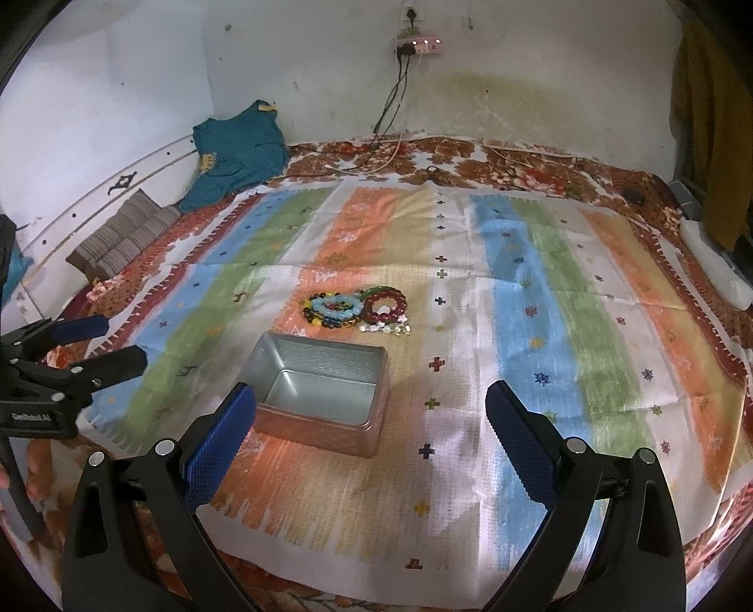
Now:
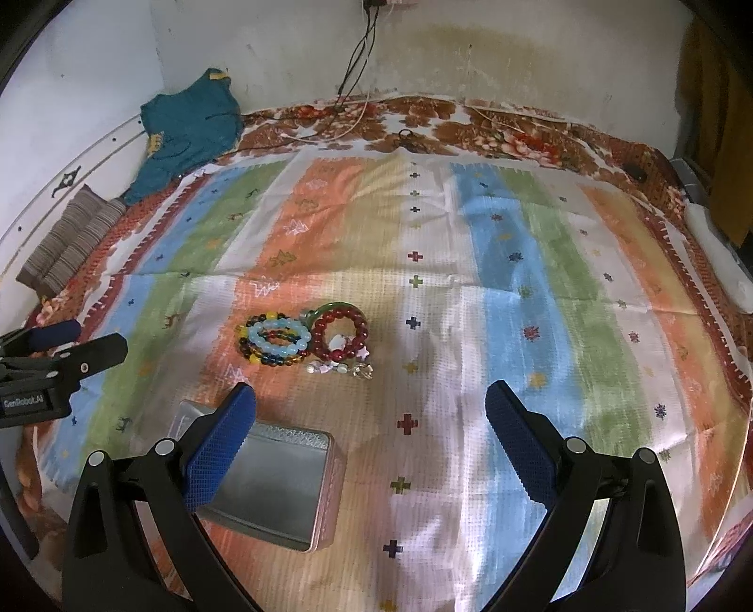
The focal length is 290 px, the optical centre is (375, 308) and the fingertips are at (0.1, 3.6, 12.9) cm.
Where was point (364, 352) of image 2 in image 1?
[403, 318]
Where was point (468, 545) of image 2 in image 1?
[487, 457]
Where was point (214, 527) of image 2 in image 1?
[271, 441]
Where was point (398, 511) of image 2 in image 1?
[431, 424]
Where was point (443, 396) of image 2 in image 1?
[463, 346]
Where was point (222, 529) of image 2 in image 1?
[278, 442]
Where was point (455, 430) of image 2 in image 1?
[473, 368]
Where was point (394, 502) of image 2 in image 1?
[427, 416]
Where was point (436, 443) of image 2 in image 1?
[459, 374]
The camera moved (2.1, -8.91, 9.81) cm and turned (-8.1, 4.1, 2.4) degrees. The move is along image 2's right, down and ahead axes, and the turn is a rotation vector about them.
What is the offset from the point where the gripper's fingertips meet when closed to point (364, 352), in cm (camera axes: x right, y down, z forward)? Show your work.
Same point in image 1: (403, 318)
Lens distortion: small
With the camera's turn undone = (403, 318) rotated by (8.1, -4.1, -2.4) degrees = (382, 276)
Parallax in y = 276 - 352 = -76 px
Pixels from centre = 276 - 308 = -32 px
Depth = (focal length * move down - pixels from centre * move ahead) / parallax = (290 * (-8.91) - (-32) * 9.81) / (-76) = (-2583.9 - (-313.92)) / (-76) = -2269.98 / (-76) = 29.9 cm
Right of the camera = (x - centre x) * depth / focal length = (364 - 375) * 29.9 / 290 = -1.1 cm
Down from the camera = (y - centre y) * depth / focal length = (352 - 308) * 29.9 / 290 = 4.5 cm
Offset = (right, down, depth) - fingertips = (-1.1, 4.5, 29.9) - (0.1, 3.6, 12.9) = (-1.2, 0.9, 17.0) cm
Is that point where the fingertips would close? no
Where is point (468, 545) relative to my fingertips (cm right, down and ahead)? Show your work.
Same point in image 1: (487, 457)
Lens distortion: too large to triangulate
Depth ≈ 16.9 cm
Right of the camera ≈ 7.6 cm
Down from the camera ≈ 19.5 cm
Offset = (right, down, depth) - fingertips = (7.6, 19.5, 16.9) - (0.1, 3.6, 12.9) = (7.5, 15.9, 4.0) cm
Is that point where the fingertips would close? no
